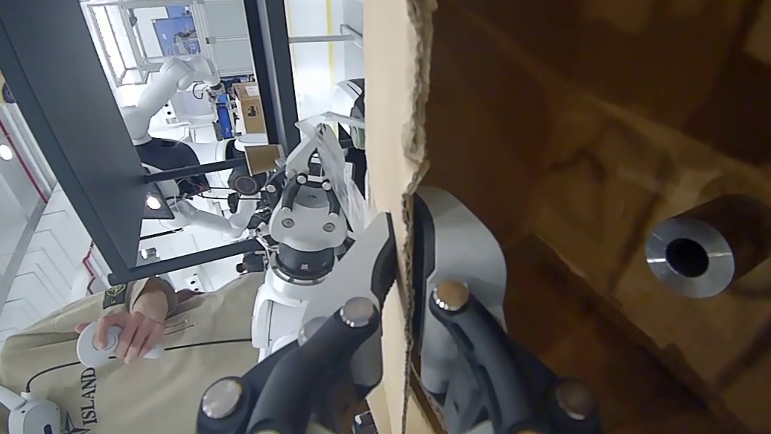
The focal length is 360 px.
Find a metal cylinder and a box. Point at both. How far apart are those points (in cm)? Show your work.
Metal cylinder: pixel (709, 246), depth ≈ 15.0 cm
Box: pixel (643, 44), depth ≈ 19.7 cm
Difference across the image ≈ 10.8 cm
Depth difference = 19.7 - 15.0 = 4.7 cm
Total distance = √(difference across the image² + depth difference²) = √(10.8² + 4.7²) = 11.8 cm
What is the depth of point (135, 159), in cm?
79.9
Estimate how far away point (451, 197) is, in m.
0.106
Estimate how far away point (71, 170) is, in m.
0.497
